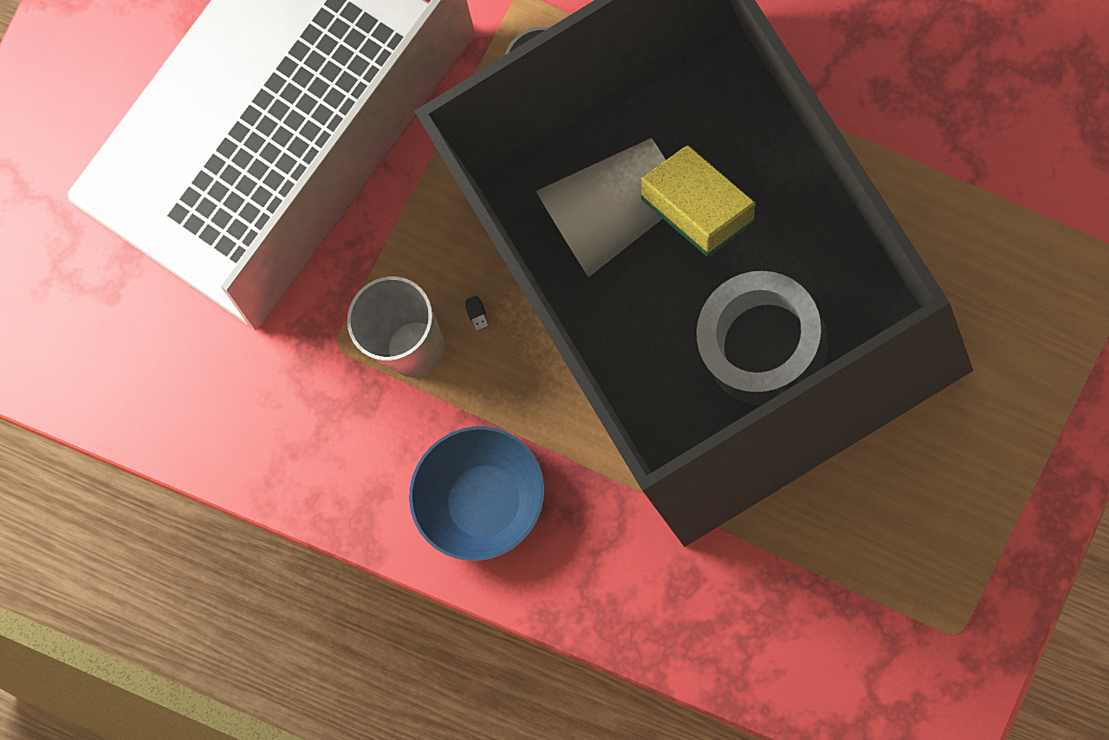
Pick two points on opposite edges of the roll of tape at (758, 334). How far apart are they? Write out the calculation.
Real size ≈ 11.0 cm
Opposite edges: (706, 366), (813, 301)
Apparent size = √((813 - 706)² + (366 - 301)²) = 125 px
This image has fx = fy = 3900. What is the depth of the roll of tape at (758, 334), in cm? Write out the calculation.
Distance = focal length · real size / apparent size = 3900 · 11.0 / 125 = 343.2 cm
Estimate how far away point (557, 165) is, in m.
3.58
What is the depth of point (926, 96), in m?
3.53
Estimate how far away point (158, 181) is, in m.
3.64
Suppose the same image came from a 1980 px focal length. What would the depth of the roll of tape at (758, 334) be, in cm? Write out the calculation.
Distance = focal length · real size / apparent size = 1980 · 11.0 / 125 = 174.2 cm
